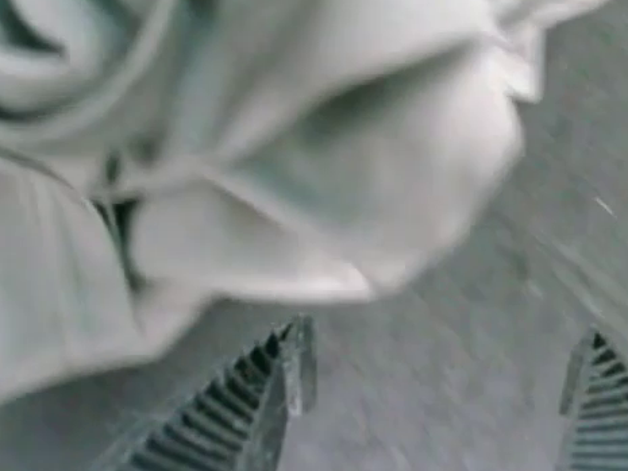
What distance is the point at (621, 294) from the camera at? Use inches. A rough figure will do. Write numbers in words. seven inches
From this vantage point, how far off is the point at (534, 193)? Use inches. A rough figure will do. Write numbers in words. seven inches
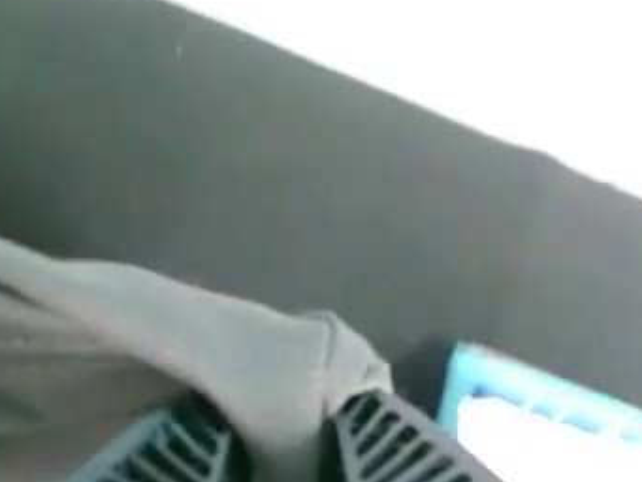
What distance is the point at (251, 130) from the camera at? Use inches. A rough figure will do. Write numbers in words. eighteen inches
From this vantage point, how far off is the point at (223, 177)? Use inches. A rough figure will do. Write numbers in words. eighteen inches
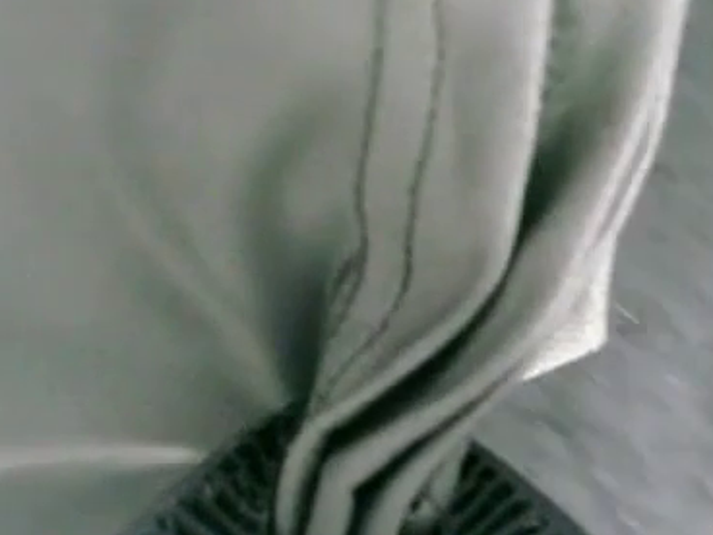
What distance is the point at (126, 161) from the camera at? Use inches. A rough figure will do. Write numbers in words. five inches
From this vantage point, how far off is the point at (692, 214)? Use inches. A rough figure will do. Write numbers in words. five inches
